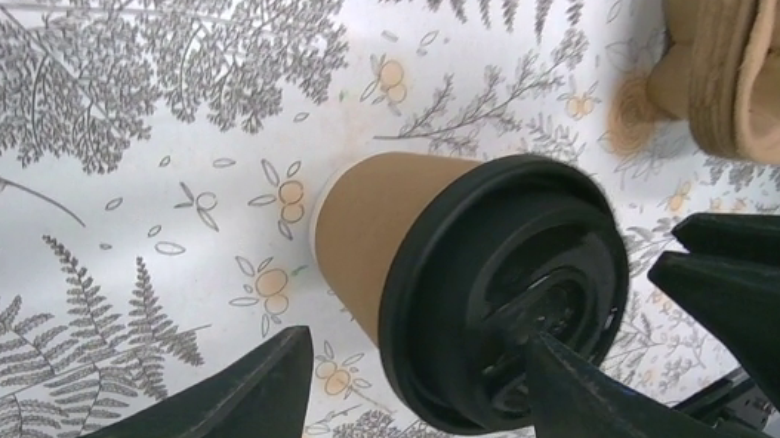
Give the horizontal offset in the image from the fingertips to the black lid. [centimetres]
Right by 2.5 centimetres
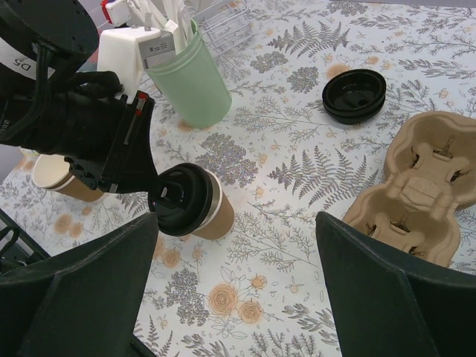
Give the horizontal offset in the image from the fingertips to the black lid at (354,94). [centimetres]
Right by 17.8 centimetres
